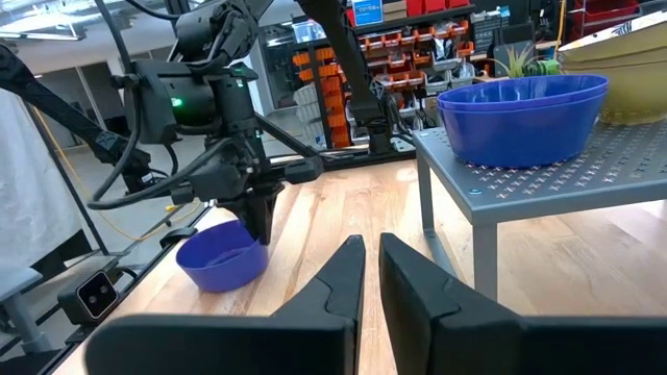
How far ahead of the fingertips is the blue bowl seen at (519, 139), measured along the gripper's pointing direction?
About 133 millimetres
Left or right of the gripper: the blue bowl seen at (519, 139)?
Right
